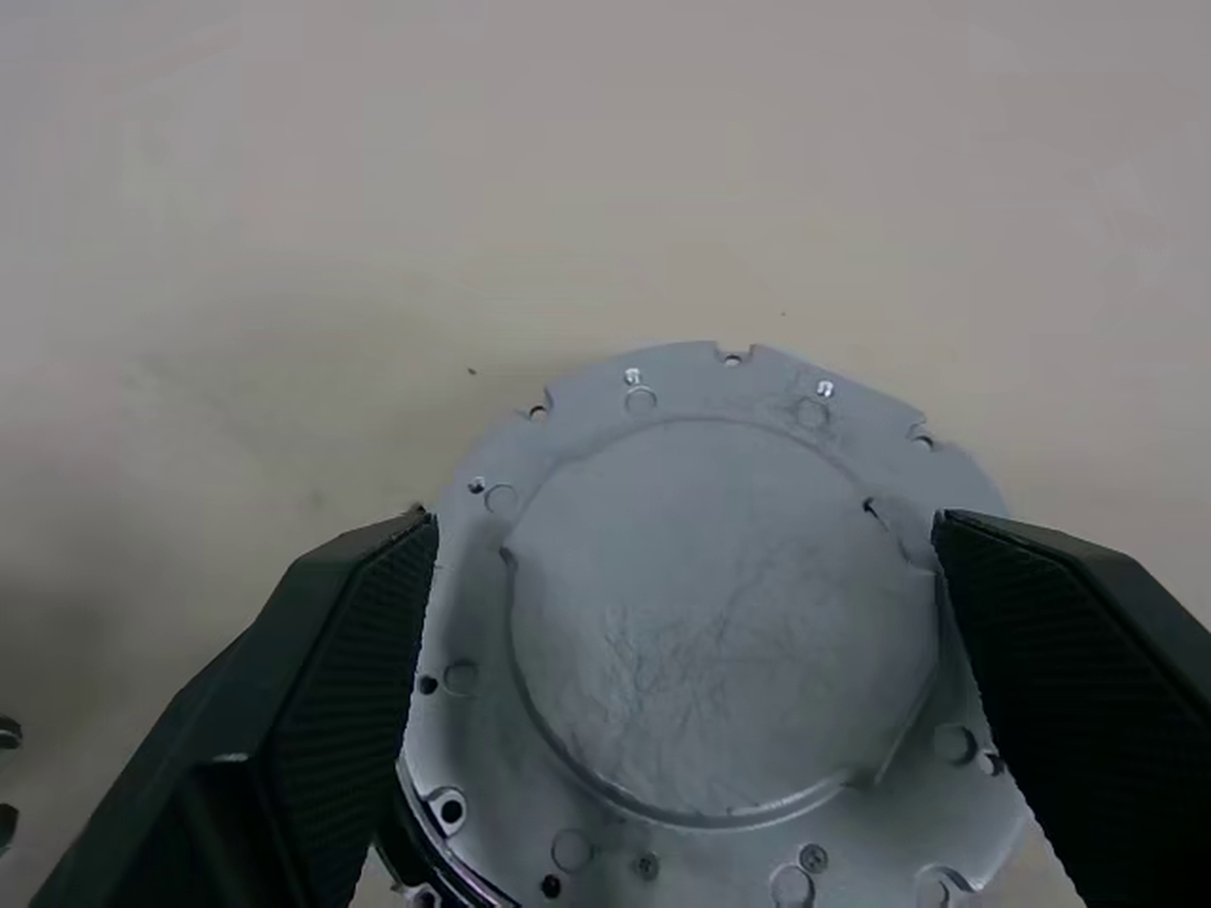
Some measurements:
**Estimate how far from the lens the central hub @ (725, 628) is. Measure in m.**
0.091 m

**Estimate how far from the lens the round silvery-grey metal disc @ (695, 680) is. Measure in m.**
0.091 m

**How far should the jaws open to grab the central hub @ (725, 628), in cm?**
5.5 cm

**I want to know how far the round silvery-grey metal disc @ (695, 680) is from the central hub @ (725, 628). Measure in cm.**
0.7 cm

